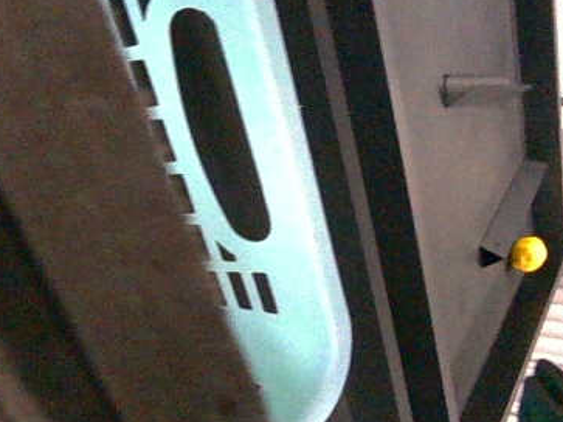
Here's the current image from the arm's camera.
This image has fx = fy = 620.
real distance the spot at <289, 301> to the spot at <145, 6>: 5.9 inches
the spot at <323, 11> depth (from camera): 21.2 inches
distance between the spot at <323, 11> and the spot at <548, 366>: 19.2 inches
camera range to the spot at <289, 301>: 12.1 inches
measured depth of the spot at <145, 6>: 10.2 inches
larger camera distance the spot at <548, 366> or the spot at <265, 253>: The spot at <265, 253>
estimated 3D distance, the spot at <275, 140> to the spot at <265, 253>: 2.5 inches
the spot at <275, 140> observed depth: 10.2 inches
